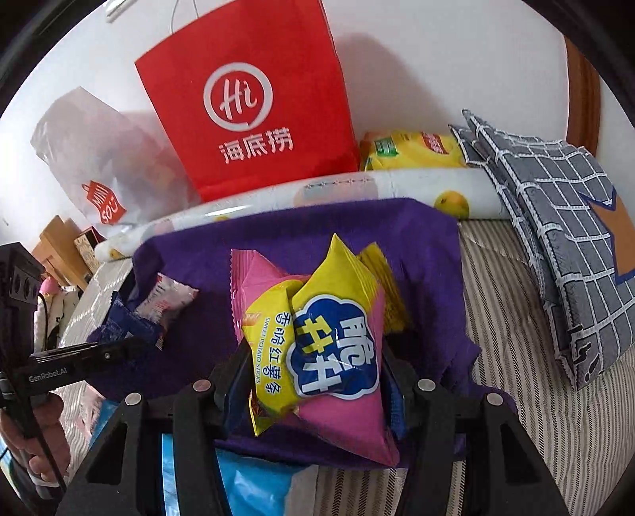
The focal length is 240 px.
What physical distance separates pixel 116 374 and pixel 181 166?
30.8cm

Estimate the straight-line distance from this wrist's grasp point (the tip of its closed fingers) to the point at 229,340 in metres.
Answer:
0.093

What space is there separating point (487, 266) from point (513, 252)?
0.141ft

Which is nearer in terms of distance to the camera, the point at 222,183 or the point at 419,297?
the point at 419,297

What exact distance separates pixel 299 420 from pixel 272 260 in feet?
0.570

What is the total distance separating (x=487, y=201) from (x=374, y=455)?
245 mm

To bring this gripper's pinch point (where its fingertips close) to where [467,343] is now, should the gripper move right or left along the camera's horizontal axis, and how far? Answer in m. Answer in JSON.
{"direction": "right", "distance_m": 0.082}

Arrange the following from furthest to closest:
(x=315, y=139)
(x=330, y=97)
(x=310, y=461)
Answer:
(x=315, y=139) → (x=330, y=97) → (x=310, y=461)

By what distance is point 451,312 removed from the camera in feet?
0.415

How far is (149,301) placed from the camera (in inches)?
8.06

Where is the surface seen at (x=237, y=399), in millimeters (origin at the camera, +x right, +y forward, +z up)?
(-27, 77, -44)

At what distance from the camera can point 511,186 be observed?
15.8 cm

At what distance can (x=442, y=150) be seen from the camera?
251 millimetres

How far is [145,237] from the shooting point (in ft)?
0.925

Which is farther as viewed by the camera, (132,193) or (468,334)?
(132,193)

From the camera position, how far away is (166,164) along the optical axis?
0.294 m

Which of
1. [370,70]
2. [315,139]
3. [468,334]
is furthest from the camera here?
[370,70]

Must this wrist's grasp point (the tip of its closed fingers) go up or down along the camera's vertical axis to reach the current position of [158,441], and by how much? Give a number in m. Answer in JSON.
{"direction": "down", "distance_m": 0.020}

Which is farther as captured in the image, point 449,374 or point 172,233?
point 172,233

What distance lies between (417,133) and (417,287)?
0.806ft

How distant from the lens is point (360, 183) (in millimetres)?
223

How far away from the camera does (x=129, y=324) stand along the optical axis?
0.523 ft

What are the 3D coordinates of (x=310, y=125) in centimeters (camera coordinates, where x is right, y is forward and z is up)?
(-0.2, 21.9, 15.6)

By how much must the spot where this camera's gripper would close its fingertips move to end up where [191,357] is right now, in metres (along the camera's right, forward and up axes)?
(-0.105, 0.052, -0.033)

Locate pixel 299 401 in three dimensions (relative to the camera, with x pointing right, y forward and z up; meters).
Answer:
(-0.005, 0.075, -0.043)

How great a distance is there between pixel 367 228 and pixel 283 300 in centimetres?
15.7

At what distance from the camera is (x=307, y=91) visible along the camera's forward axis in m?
0.188
